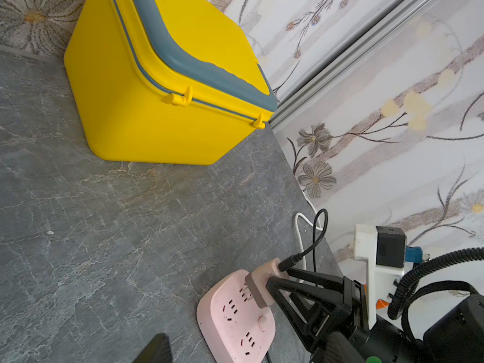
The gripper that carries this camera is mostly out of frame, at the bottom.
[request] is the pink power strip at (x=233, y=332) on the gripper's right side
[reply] no
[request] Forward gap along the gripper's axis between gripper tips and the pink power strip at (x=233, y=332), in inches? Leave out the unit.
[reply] 5.6
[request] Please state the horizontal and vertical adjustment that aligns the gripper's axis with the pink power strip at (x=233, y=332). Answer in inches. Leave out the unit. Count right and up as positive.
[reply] -0.5, -7.0
